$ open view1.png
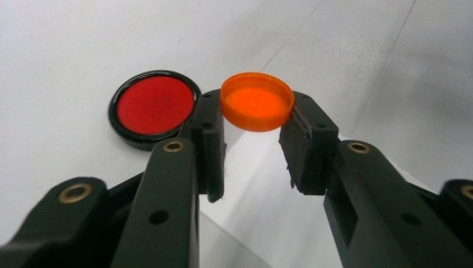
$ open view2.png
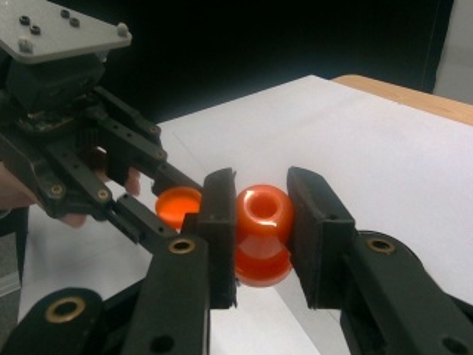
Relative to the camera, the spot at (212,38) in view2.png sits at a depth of seventy-two centimetres.
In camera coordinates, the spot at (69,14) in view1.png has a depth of twenty-six centimetres.
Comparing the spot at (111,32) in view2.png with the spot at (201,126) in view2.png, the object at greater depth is the spot at (201,126) in view2.png.
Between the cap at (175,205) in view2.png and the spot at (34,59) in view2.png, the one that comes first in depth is the spot at (34,59) in view2.png.
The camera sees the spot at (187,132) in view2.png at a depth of forty-eight centimetres.
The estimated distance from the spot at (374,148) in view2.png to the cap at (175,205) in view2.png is twenty-eight centimetres.
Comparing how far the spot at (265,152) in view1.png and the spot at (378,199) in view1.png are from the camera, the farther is the spot at (265,152) in view1.png.
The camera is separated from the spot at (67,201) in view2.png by sixteen centimetres.
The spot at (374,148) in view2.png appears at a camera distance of thirty-seven centimetres.
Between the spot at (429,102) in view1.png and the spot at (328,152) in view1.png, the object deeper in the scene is the spot at (429,102) in view1.png.
